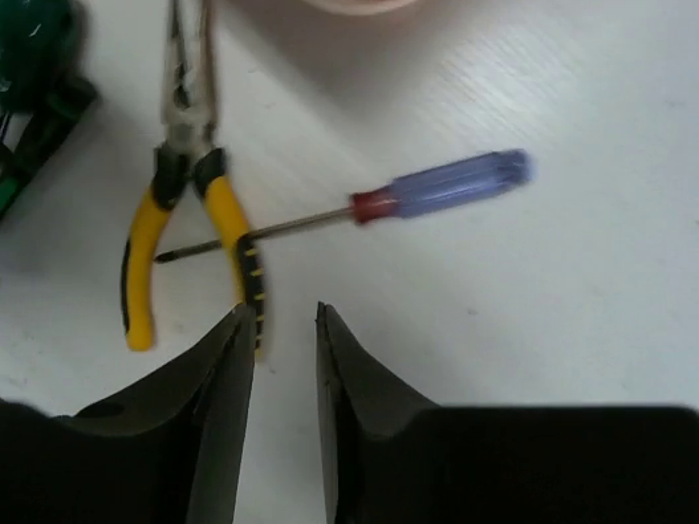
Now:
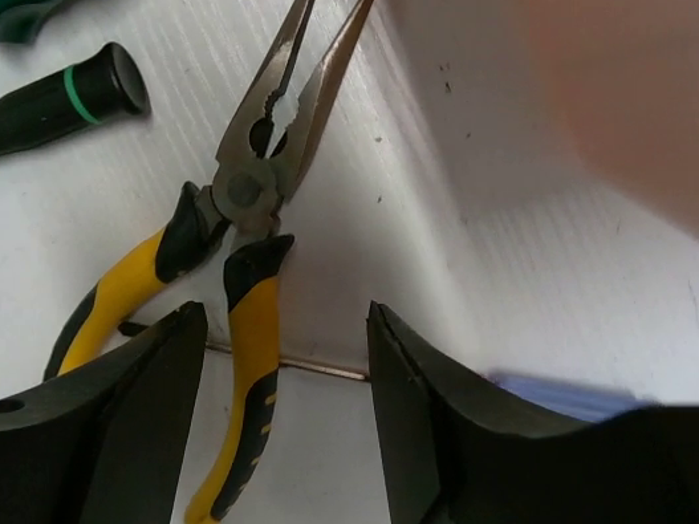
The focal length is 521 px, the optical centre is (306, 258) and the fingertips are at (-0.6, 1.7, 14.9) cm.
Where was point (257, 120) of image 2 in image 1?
[175, 89]
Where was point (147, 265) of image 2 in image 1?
[153, 207]
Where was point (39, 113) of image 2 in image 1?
[52, 134]
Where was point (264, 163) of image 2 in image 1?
[188, 112]
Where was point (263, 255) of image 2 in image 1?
[212, 164]
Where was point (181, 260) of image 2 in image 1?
[170, 193]
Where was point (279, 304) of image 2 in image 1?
[234, 192]
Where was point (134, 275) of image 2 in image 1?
[148, 217]
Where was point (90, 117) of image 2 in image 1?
[74, 116]
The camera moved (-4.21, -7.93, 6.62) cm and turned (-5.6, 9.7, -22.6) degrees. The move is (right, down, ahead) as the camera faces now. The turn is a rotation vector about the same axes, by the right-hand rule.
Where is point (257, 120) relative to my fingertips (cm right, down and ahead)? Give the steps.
In image 1: (175, 89)
Lens distortion: small
Corrected for the turn = (175, 89) rotated by (5.6, -9.7, 22.6) degrees = (165, -38)
Shift in y = -38 - 120 = -158 px
Pixels from centre = -38 - 258 = -296 px
Depth = (focal length * move down - pixels from centre * move ahead) / shift = (521 * (-7.93) - (-296) * 6.62) / (-158) = (-4131.53 - (-1959.52)) / (-158) = -2172.01 / (-158) = 13.7 cm
Right of the camera = (x - centre x) * depth / focal length = (257 - 306) * 13.7 / 521 = -1.3 cm
Down from the camera = (y - centre y) * depth / focal length = (120 - 258) * 13.7 / 521 = -3.6 cm
Offset = (right, down, depth) - fingertips = (-1.3, -3.6, 13.7) - (-0.6, 1.7, 14.9) = (-0.7, -5.3, -1.2) cm
Would the fingertips close on that exact spot? no
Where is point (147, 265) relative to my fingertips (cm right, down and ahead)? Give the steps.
In image 1: (153, 207)
Lens distortion: small
Corrected for the turn = (153, 207) rotated by (5.6, -9.7, 22.6) degrees = (95, 73)
Shift in y = 73 - 265 = -192 px
Pixels from centre = 73 - 258 = -185 px
Depth = (focal length * move down - pixels from centre * move ahead) / shift = (521 * (-7.93) - (-185) * 6.62) / (-192) = (-4131.53 - (-1224.7)) / (-192) = -2906.83 / (-192) = 15.1 cm
Right of the camera = (x - centre x) * depth / focal length = (147 - 306) * 15.1 / 521 = -4.6 cm
Down from the camera = (y - centre y) * depth / focal length = (265 - 258) * 15.1 / 521 = 0.2 cm
Offset = (right, down, depth) - fingertips = (-4.6, 0.2, 15.1) - (-0.6, 1.7, 14.9) = (-4.0, -1.5, 0.2) cm
Would the fingertips close on that exact spot? maybe
